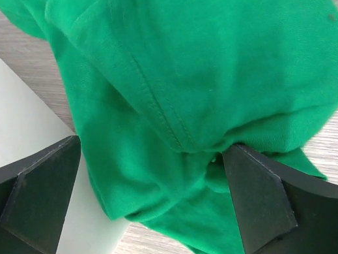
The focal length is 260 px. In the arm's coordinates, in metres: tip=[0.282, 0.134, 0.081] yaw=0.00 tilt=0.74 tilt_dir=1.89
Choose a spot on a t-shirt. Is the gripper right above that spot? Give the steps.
T-shirt: at (206, 55)
Spot straight below the gripper: (150, 143)
Offset right in the picture ~ 0.030 m
Offset up in the picture ~ 0.050 m
Picture right, in the arm's axes = (cos(yaw), sin(yaw)) = (cos(0.00), sin(0.00)) = (1.000, 0.000)
Picture up, in the arm's axes = (-sin(yaw), cos(yaw)) = (0.000, 1.000)
Move = offset right * picture right + offset up * picture up = 0.030 * (1.000, 0.000) + 0.050 * (0.000, 1.000) = (0.030, 0.050) m
Target = tip + move = (0.282, 0.134) + (0.030, 0.050) = (0.312, 0.184) m
Distance to move = sqrt(0.030**2 + 0.050**2) = 0.058 m
Lined up (within 0.02 m)? 0.058 >= 0.02, so no
